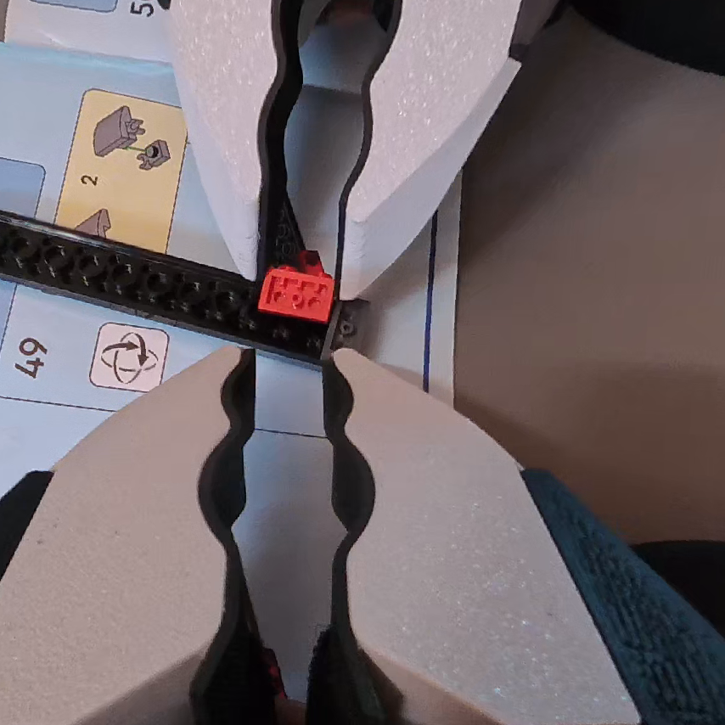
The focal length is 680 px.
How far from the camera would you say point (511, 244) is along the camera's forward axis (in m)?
0.188

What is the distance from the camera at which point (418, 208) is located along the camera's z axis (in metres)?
0.143

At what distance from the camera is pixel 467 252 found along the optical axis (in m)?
0.184

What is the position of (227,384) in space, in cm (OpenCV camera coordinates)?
(-2.3, 0.4, 11.2)

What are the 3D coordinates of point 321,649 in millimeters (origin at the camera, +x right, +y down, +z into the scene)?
(-9, 58, 134)

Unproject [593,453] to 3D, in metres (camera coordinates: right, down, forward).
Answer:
(0.054, 0.022, 0.167)

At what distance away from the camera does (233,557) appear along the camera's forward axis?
0.079 meters

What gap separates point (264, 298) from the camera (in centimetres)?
15.2

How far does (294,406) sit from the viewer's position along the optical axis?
157 millimetres

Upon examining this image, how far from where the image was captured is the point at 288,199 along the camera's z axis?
0.582ft

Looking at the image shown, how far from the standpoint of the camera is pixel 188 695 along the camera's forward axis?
6.4cm

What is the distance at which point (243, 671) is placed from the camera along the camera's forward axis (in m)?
0.127
